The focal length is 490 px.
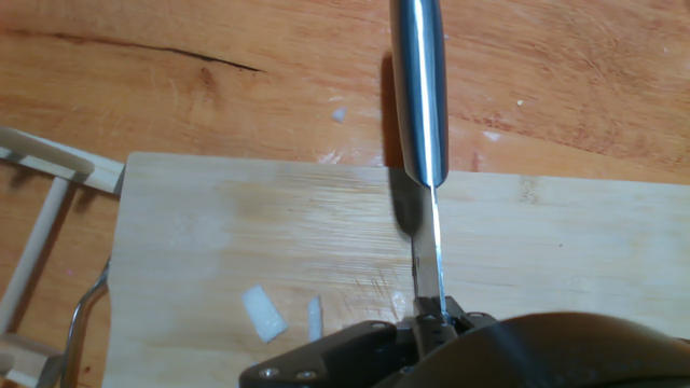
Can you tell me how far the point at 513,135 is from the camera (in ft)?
0.992

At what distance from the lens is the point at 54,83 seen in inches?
12.95

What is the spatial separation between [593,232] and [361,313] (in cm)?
13.5

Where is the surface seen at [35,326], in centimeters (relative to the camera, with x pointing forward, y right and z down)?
(29.8, -19.3, 7.9)

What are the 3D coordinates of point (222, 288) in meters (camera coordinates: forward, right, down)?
(0.277, -0.073, 0.053)

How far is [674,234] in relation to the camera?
0.875ft

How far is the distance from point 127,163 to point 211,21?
11.3cm

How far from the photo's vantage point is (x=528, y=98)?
306 mm

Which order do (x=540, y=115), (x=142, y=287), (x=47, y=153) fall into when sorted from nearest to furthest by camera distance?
1. (x=47, y=153)
2. (x=142, y=287)
3. (x=540, y=115)

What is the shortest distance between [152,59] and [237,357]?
0.203 meters

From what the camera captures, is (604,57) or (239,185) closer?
(239,185)

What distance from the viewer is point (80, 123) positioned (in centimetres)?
32.2

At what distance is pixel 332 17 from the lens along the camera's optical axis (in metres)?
0.326

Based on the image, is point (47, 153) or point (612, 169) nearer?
point (47, 153)

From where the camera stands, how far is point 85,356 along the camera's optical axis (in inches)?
11.50

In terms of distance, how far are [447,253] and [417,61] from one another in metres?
0.120

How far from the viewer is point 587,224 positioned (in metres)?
0.271

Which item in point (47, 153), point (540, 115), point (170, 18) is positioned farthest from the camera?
point (170, 18)

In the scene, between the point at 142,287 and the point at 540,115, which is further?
the point at 540,115

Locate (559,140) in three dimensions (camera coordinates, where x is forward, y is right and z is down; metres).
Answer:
(0.300, 0.127, -0.034)

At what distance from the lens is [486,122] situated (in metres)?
0.305

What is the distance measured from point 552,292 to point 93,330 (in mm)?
268

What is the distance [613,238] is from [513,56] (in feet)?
0.418
